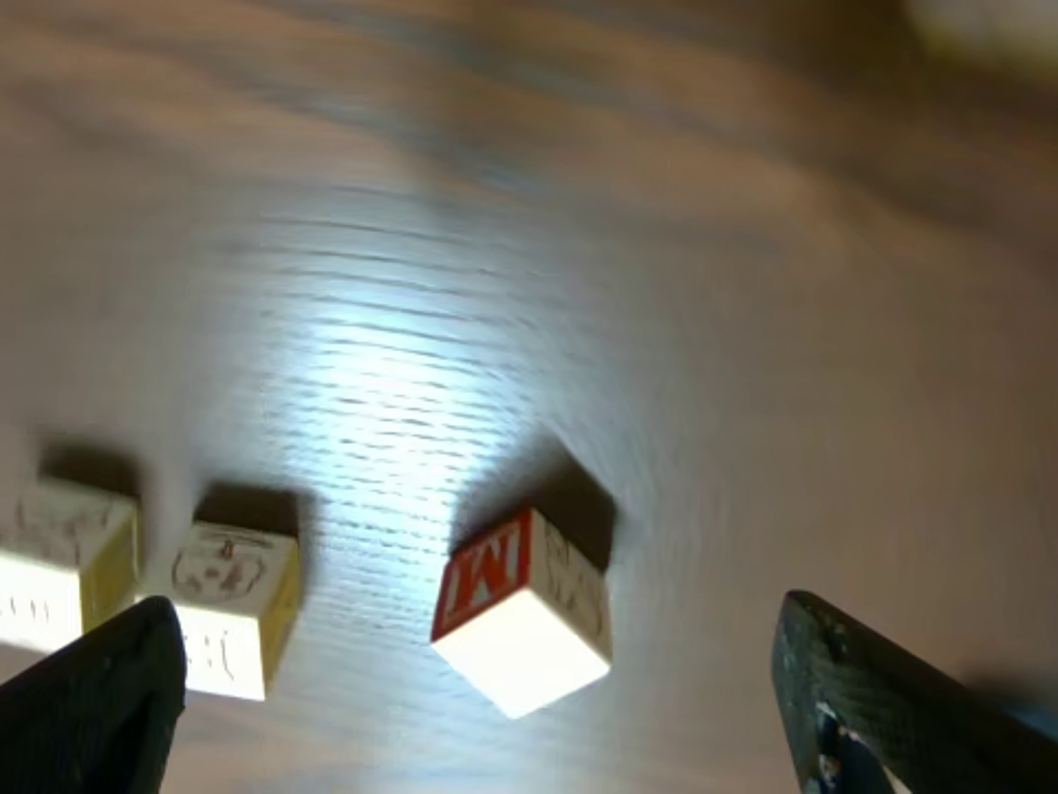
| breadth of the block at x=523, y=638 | 4.4 cm |
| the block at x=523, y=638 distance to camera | 16.0 cm |
